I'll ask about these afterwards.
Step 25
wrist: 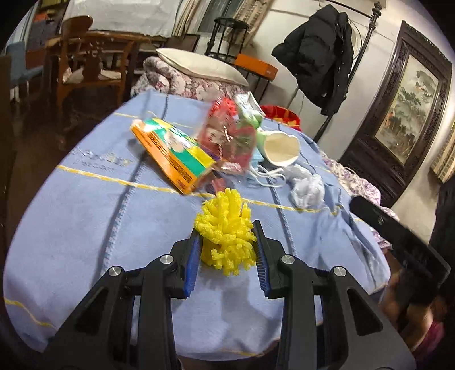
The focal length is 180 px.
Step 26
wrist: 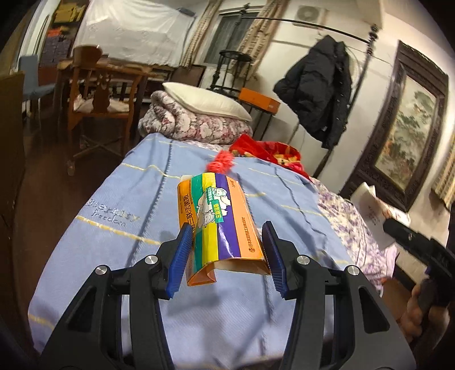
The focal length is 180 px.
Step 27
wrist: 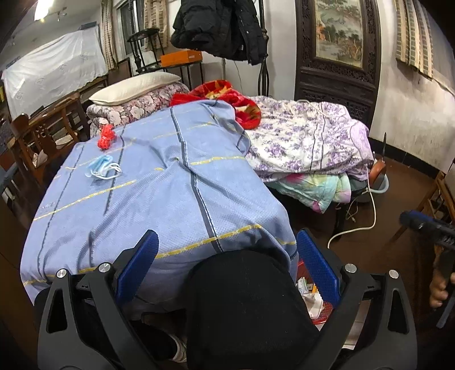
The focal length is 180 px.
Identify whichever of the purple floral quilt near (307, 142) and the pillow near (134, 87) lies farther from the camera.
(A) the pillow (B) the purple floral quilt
(A)
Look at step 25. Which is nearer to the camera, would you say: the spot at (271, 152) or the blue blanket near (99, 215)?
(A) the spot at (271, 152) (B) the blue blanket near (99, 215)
(B)
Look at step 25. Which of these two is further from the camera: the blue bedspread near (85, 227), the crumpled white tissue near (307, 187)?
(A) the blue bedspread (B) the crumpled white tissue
(B)
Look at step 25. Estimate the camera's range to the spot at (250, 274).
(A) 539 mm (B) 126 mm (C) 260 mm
(B)
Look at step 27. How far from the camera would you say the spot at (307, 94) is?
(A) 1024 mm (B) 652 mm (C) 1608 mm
(A)
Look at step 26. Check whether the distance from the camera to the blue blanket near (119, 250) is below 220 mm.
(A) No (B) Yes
(B)
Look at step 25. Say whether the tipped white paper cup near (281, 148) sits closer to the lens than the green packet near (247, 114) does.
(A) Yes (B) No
(B)
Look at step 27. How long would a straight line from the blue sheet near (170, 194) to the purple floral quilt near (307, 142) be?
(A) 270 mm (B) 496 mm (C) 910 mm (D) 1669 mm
(B)
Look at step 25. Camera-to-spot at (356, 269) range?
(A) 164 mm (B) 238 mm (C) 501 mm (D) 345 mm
(A)
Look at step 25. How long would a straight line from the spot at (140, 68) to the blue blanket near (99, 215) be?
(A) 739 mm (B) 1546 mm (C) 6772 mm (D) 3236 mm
(D)
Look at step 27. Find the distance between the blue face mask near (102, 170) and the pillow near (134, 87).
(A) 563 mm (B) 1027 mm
(B)
